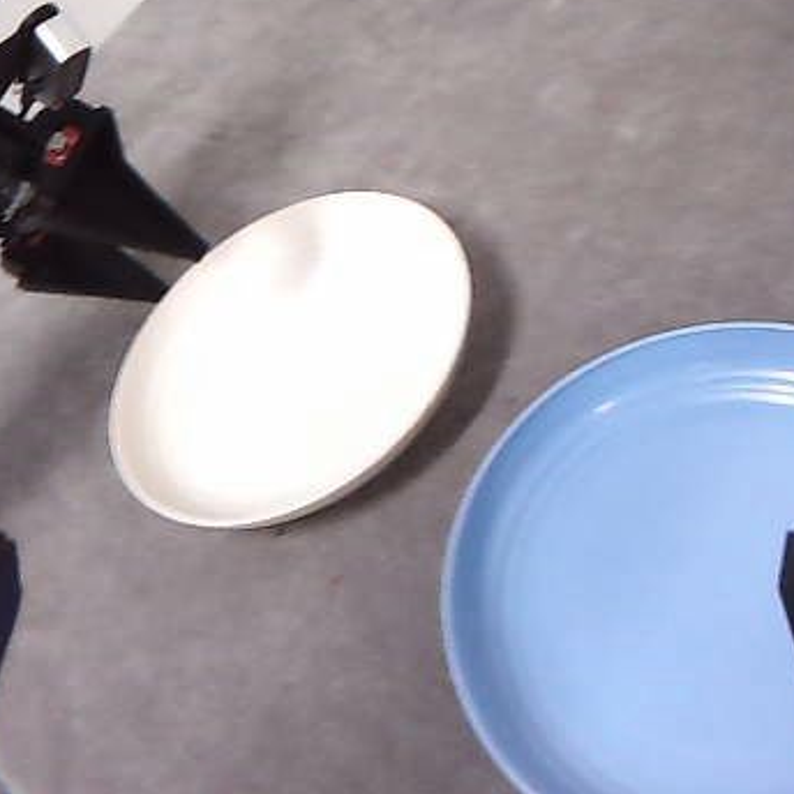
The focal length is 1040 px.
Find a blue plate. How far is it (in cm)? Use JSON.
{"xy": [751, 580], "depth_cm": 36.8}
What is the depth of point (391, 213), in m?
0.543
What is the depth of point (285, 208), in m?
0.581
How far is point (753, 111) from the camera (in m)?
0.506
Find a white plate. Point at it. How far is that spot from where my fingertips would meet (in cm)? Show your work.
Where the fingertips would meet: at (407, 562), depth ~ 12.3 cm
White plate: at (294, 354), depth ~ 53.7 cm
Forward = object depth - fingertip depth = 53.7 - 12.3 = 41.4 cm
Right of the fingertips ~ -5.5 cm
Down from the fingertips ~ -0.8 cm
Total distance = sqrt(forward**2 + right**2 + down**2) = sqrt(41.4**2 + (-5.5)**2 + (-0.8)**2) = 41.8 cm
